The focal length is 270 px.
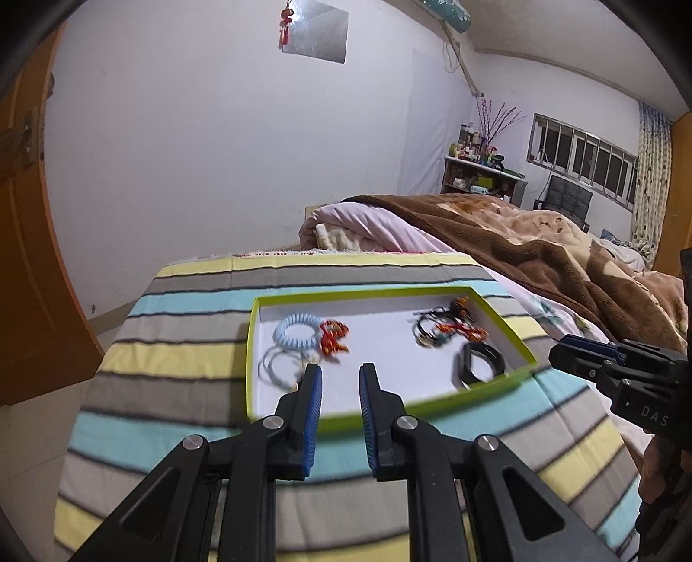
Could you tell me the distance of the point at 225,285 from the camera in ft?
1.152

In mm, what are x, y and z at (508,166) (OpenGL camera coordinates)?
(1618, 1326, -1983)

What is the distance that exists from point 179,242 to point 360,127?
1.203 meters

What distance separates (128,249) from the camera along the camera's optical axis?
87.7 cm

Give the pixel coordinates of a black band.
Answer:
(482, 363)

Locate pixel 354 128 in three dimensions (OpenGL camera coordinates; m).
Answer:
(0.067, 1.032, -1.334)

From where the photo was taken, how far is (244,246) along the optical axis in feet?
4.257

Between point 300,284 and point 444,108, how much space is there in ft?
7.646

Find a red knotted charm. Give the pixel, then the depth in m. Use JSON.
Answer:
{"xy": [333, 340], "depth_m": 0.269}

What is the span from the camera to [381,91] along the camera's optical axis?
128.3 cm

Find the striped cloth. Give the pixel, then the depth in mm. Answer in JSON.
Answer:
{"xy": [195, 427], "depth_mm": 177}

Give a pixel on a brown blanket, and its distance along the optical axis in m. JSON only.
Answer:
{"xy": [562, 251], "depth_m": 0.544}

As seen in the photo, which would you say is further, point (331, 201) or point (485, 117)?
point (485, 117)

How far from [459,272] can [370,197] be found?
423 millimetres

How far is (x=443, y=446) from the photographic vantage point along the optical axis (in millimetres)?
65

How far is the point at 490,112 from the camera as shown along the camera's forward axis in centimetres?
184.1

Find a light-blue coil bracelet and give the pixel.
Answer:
(296, 333)

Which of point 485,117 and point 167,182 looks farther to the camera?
point 485,117

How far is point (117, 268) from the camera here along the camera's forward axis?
2.860ft

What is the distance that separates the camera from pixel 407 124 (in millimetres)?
1572

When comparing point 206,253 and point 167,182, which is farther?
point 206,253

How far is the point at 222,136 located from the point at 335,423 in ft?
4.029
